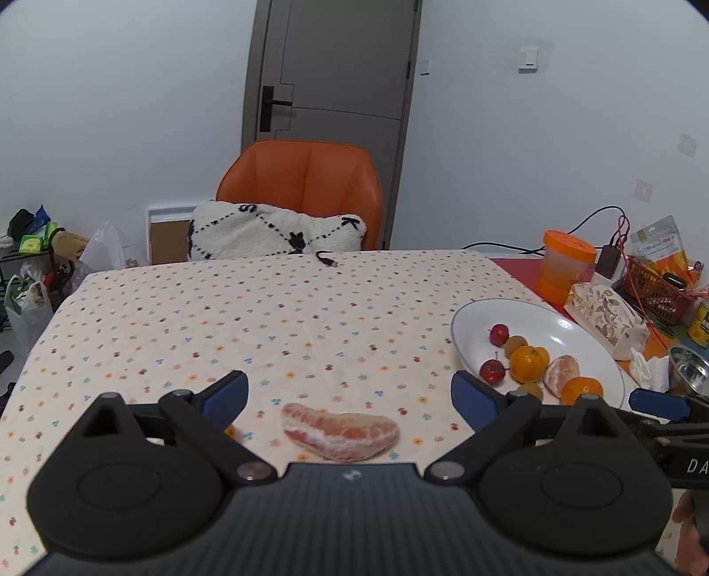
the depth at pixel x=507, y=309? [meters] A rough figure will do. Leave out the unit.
0.37
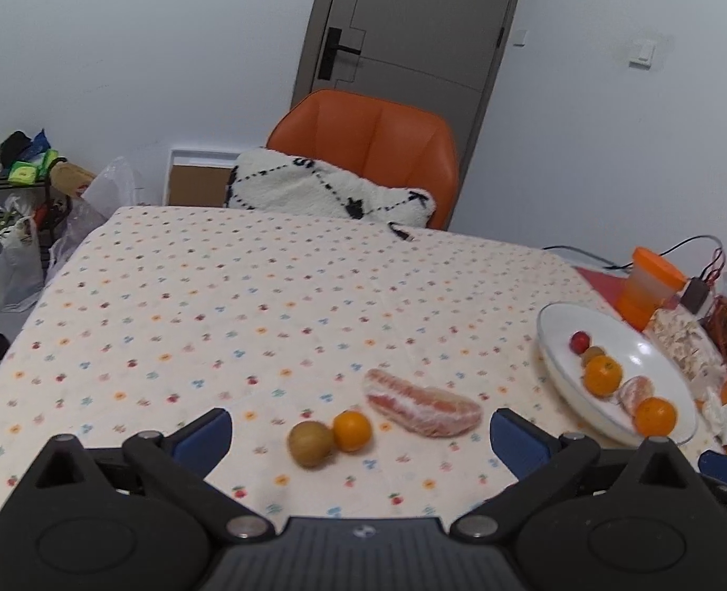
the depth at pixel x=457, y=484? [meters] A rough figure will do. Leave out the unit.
0.22
